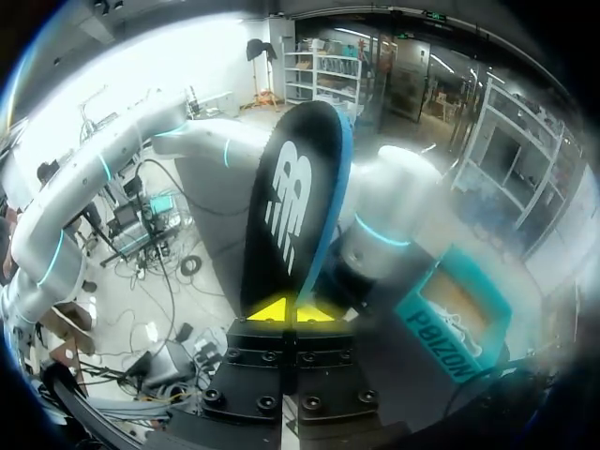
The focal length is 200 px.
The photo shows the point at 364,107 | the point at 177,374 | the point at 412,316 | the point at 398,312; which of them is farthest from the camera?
the point at 364,107

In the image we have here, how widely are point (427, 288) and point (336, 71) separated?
3789 millimetres

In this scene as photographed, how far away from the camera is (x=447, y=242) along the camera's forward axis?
1.623 metres

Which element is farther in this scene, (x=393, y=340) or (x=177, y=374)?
(x=177, y=374)

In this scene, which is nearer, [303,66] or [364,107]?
[364,107]

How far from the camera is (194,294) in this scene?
1339mm

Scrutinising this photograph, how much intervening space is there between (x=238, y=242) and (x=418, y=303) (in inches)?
25.23

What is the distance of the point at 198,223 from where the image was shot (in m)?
0.802

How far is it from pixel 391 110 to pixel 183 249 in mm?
5939

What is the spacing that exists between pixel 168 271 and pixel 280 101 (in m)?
4.809

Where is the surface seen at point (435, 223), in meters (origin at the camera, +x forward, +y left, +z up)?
(1.795, -1.576, 0.041)

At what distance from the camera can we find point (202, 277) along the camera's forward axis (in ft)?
4.738

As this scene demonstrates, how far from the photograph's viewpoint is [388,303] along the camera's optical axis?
0.556 m

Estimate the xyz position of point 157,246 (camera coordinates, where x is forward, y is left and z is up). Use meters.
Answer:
(1.601, 1.327, -0.184)

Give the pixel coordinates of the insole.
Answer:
[288,201]

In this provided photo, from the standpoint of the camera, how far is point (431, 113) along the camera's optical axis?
4455mm

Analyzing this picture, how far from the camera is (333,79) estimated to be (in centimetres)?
300.2

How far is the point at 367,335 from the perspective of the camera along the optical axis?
1.632 ft
